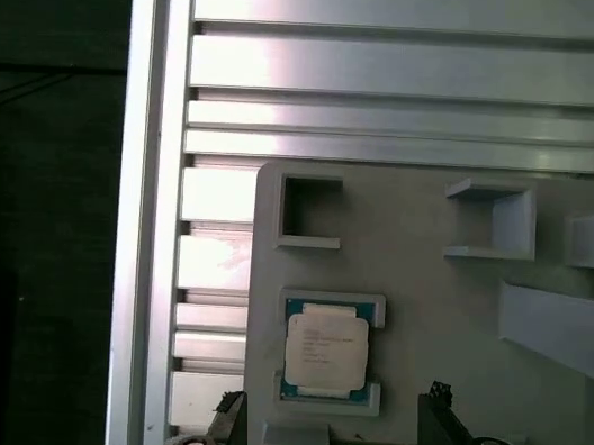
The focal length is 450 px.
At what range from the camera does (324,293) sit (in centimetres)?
23.9

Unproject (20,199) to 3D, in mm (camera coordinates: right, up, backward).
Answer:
(-701, 58, -1137)

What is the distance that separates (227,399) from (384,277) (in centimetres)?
13.2

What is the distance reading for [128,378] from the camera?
259mm

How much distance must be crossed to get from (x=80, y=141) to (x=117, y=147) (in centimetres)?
9.9

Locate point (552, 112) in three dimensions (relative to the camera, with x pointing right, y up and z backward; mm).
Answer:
(150, 64, -258)

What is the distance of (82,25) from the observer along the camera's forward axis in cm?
114.9

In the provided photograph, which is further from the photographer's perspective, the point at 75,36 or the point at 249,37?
the point at 75,36

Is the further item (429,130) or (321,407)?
(429,130)

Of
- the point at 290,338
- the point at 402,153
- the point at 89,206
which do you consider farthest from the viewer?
the point at 89,206

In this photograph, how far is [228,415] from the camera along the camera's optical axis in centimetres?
12.8

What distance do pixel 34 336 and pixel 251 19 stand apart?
1.132m

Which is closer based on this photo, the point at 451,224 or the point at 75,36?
the point at 451,224

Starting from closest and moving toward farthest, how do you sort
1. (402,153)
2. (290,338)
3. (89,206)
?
(290,338), (402,153), (89,206)

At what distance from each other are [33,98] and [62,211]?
0.997 ft

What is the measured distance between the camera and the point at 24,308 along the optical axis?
112.0cm

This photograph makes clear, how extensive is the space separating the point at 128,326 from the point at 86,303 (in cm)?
96.2

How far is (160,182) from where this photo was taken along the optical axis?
26.4 centimetres

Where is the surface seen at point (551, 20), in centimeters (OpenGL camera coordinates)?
(15.0, 11.9, -25.9)

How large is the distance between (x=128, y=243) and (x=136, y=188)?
33mm

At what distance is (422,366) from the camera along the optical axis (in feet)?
0.809

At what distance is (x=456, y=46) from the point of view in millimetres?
262

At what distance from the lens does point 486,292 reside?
0.810 feet
